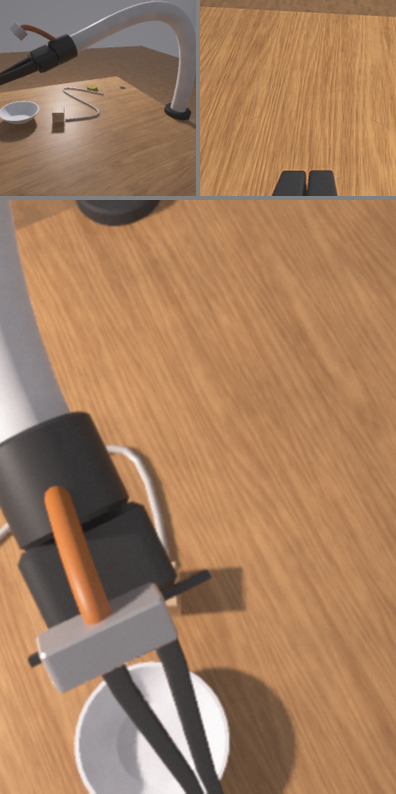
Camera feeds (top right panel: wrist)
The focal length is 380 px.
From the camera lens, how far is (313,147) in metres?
0.324

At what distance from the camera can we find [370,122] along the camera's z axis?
0.343m

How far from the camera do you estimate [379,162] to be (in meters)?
0.310

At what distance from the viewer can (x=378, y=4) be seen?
7.616 feet

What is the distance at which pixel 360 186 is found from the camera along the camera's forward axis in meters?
0.294

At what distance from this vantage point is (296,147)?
325 mm

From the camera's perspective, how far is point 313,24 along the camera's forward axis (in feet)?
1.538

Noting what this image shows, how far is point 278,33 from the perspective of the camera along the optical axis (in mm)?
456

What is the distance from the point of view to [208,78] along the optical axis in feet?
1.304
